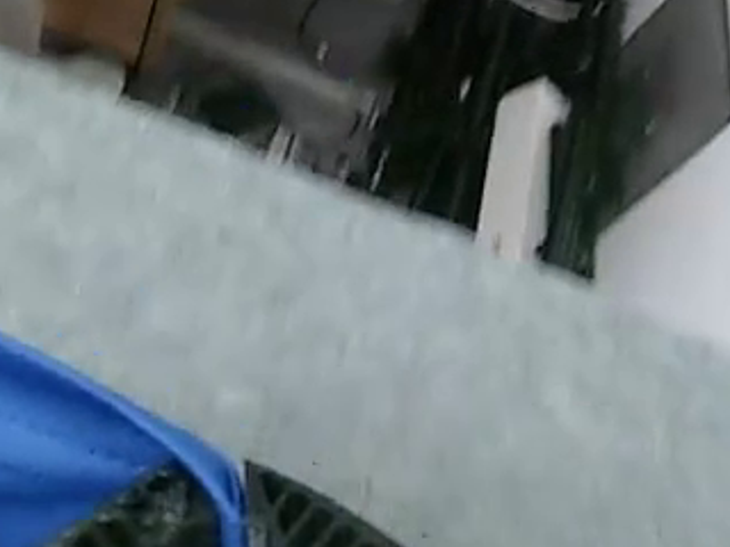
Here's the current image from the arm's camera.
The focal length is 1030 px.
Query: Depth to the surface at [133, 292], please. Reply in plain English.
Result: The distance from the camera to the surface at [133, 292] is 0.366 m.
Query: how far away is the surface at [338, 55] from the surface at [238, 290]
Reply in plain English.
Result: The distance separating the surface at [238, 290] and the surface at [338, 55] is roughly 0.972 m.
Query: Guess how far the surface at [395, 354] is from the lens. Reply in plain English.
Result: The z-distance from the camera to the surface at [395, 354] is 0.389 m.
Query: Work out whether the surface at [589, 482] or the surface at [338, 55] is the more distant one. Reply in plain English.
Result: Of the two, the surface at [589, 482] and the surface at [338, 55], the farther is the surface at [338, 55].
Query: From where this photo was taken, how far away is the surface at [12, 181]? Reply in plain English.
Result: The surface at [12, 181] lies at roughly 0.374 m from the camera.
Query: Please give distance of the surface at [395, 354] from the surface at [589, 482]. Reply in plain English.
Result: From the surface at [395, 354] to the surface at [589, 482] it is 0.086 m.
